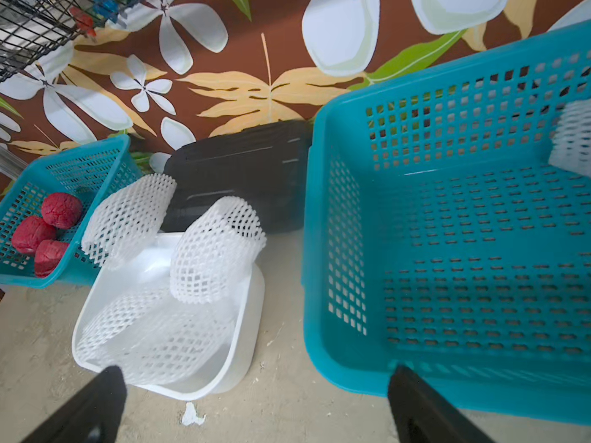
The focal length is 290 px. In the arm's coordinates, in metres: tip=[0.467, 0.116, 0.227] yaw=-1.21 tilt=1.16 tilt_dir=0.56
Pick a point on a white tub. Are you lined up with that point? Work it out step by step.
White tub: at (237, 362)
Where the gripper would land if lowered vertically: (357, 427)
Offset right in the picture ~ -0.094 m
Offset up in the picture ~ 0.047 m
Picture right, in the arm's axes = (cos(yaw), sin(yaw)) = (cos(-1.21), sin(-1.21)) = (0.353, -0.936)
Picture up, in the arm's axes = (-sin(yaw), cos(yaw)) = (0.936, 0.353)
Move = offset right * picture right + offset up * picture up = -0.094 * (0.353, -0.936) + 0.047 * (0.936, 0.353) = (0.011, 0.105) m
Goal = tip + move = (0.467, 0.116) + (0.011, 0.105) = (0.478, 0.221) m
Distance to move = sqrt(0.011**2 + 0.105**2) = 0.106 m
Lined up (within 0.02 m)? 0.106 >= 0.02, so no
